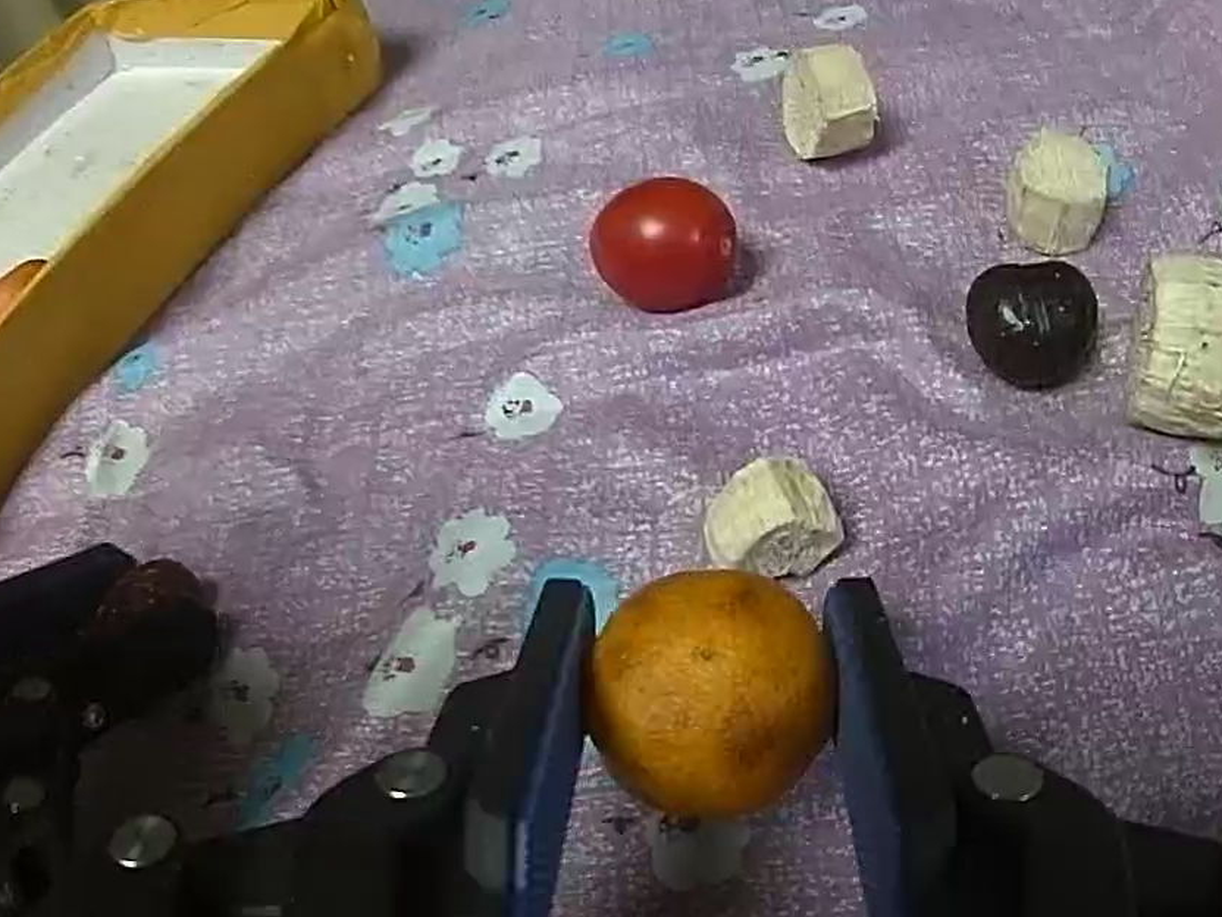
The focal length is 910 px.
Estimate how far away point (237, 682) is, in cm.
15.0
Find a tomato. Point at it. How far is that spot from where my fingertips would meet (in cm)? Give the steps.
Where the fingertips would meet: at (709, 630), depth ≈ 12.9 cm
Tomato: at (658, 237), depth ≈ 18.1 cm
Ahead = object depth - fingertip depth = 18.1 - 12.9 = 5.2 cm
Right of the fingertips ≈ -1.0 cm
Down from the fingertips ≈ -6.6 cm
Distance = √(ahead² + right² + down²) = √(5.2² + (-1.0)² + (-6.6)²) = 8.5 cm
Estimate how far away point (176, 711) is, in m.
0.147
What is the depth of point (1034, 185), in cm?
18.1
